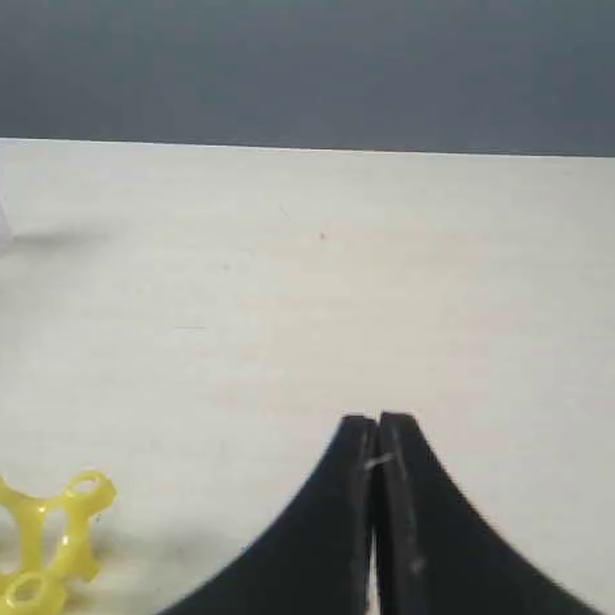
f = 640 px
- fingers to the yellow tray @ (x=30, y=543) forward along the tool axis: 0.13 m
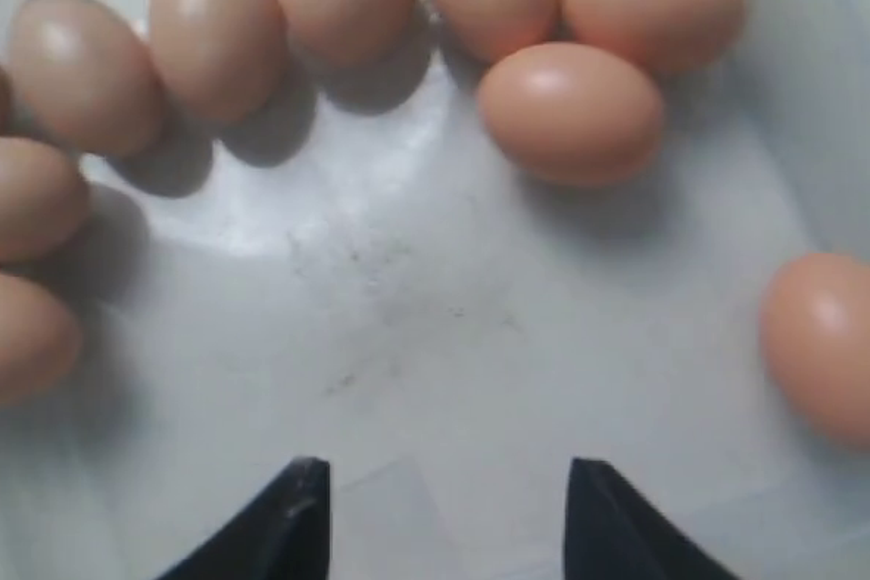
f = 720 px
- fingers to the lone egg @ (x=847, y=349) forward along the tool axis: 0.07 m
